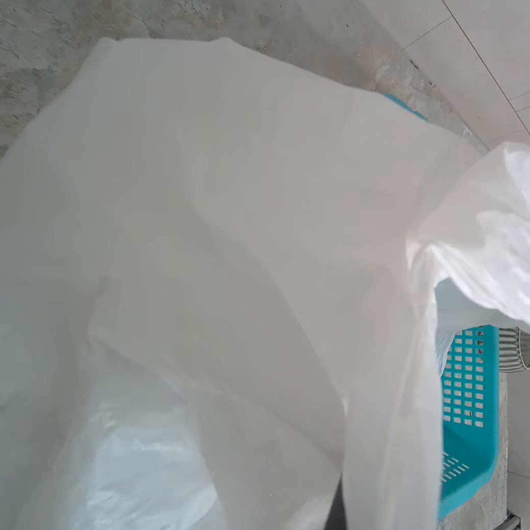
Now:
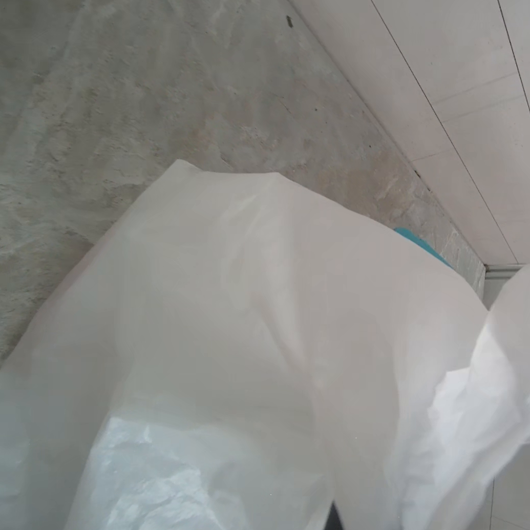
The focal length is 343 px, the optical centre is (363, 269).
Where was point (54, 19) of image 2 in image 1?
out of view
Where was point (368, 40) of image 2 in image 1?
out of view
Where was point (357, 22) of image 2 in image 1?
out of view
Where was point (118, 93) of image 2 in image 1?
out of view
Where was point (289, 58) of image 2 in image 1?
out of view
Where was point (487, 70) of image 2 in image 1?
out of view
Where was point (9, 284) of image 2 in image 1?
out of view
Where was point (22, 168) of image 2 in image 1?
out of view
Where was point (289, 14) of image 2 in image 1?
out of view
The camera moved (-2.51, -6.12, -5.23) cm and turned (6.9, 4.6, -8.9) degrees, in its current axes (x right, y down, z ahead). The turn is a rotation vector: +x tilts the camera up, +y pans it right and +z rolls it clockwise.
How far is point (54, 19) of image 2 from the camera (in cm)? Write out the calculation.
Same point in image 1: out of view, so can't triangulate
Estimated depth ≈ 22.7 cm
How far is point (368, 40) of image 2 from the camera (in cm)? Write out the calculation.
Same point in image 1: out of view, so can't triangulate
Estimated depth ≈ 45.0 cm
